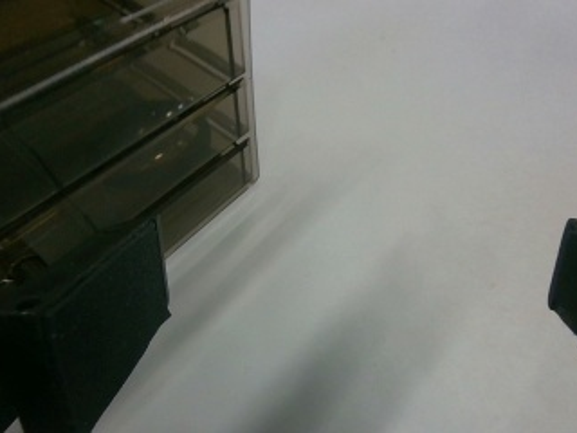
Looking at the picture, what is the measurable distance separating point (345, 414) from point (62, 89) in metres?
0.149

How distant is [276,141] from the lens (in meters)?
0.234

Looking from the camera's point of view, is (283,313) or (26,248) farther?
(283,313)

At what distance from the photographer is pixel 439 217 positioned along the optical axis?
0.209 m

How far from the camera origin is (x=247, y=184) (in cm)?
21.2

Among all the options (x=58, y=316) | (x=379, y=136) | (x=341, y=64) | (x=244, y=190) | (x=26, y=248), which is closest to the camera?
(x=58, y=316)

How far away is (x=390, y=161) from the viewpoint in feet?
0.752

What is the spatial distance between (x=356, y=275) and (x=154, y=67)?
12.4cm

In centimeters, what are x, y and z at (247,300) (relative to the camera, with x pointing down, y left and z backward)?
(3.9, 1.8, -18.2)

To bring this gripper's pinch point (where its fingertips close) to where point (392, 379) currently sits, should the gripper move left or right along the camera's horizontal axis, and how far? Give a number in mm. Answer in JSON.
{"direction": "right", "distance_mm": 26}

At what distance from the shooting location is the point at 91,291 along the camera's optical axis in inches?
2.68

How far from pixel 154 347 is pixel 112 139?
9.0cm

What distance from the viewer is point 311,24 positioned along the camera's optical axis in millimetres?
297

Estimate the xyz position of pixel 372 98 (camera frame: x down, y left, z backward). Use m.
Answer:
(-0.079, -0.056, -0.258)

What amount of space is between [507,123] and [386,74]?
88 mm

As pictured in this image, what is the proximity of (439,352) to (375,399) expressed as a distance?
36 millimetres

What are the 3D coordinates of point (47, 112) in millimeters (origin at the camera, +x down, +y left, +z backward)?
(-27, 63, -108)

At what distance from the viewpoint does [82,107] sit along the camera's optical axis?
114mm

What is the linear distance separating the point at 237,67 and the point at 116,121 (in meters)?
0.051

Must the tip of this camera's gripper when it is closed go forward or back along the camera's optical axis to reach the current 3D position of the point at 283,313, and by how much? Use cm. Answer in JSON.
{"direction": "forward", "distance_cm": 6.7}

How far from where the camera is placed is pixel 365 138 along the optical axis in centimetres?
23.8

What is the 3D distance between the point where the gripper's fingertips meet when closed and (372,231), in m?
0.095

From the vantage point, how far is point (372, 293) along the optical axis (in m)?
0.185

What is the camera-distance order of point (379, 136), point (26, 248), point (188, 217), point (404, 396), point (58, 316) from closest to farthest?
point (58, 316) < point (26, 248) < point (404, 396) < point (188, 217) < point (379, 136)

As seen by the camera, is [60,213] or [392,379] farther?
[392,379]

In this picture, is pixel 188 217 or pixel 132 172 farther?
pixel 188 217

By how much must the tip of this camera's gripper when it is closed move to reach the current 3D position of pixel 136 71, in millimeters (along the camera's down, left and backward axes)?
(-51, 64, -8)
